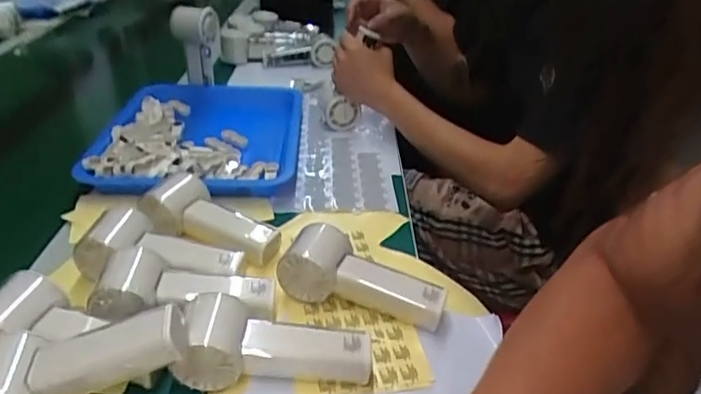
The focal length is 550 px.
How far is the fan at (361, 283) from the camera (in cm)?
50.5
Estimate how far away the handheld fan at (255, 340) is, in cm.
43.5
